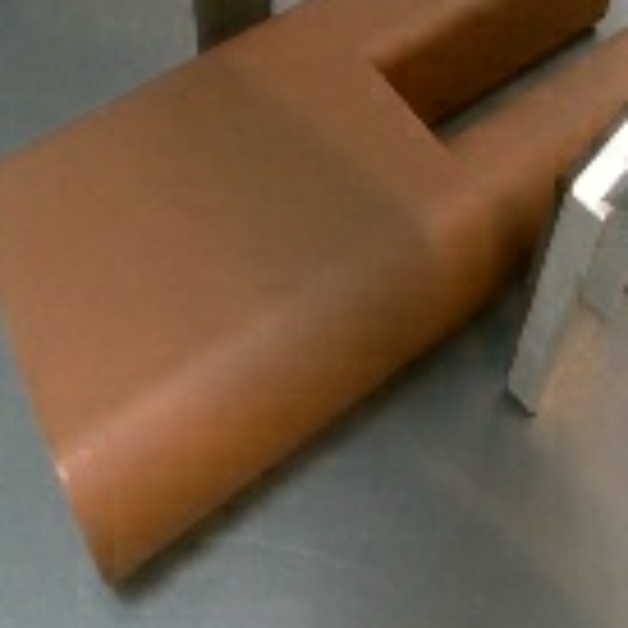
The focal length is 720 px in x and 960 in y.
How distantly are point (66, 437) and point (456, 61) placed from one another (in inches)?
3.93

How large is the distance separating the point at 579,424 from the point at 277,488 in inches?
2.13

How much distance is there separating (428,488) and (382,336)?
2.2cm

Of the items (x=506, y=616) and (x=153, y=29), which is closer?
(x=506, y=616)

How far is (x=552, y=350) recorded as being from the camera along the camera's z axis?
0.125m

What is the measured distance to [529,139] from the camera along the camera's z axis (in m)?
0.131

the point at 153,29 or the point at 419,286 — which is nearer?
the point at 419,286

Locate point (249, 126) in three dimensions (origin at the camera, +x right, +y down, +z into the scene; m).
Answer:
(-0.011, -0.025, 0.129)

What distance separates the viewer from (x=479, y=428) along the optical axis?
0.416 ft

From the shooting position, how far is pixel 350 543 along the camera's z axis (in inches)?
4.60

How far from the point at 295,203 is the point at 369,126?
20 mm

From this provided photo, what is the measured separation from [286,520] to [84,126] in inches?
2.55

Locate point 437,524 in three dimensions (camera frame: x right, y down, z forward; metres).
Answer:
(0.021, 0.026, 0.118)

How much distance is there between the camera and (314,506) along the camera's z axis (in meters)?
0.120

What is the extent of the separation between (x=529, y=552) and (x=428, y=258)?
1.55 inches

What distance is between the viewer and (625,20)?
18.4 cm

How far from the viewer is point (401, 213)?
0.390 ft

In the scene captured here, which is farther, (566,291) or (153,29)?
(153,29)

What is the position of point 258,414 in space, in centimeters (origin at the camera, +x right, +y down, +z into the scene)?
(-0.8, 1.1, 10.8)

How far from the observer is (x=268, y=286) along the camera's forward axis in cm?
11.1

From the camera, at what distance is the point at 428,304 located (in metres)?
0.120
